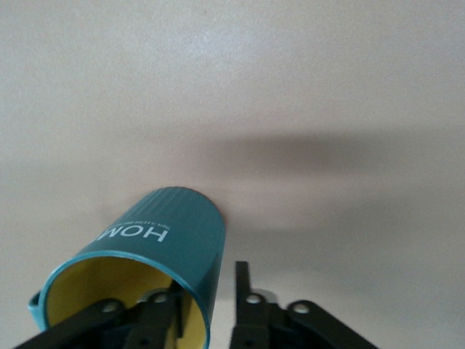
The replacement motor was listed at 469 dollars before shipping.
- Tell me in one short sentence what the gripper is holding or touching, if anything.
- The gripper's jaws are either side of a teal mug's wall, though it isn't clear whether they're gripping it.
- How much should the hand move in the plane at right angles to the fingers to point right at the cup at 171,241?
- Left: 2.1 centimetres and up: 2.9 centimetres.
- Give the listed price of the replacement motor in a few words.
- 469 dollars
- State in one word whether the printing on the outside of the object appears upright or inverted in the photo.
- Inverted
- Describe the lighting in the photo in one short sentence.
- The lighting is soft and fairly dim, with blurry shadows on the pale surface.
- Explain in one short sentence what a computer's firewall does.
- A firewall monitors network traffic and blocks connections that its rules don't allow.
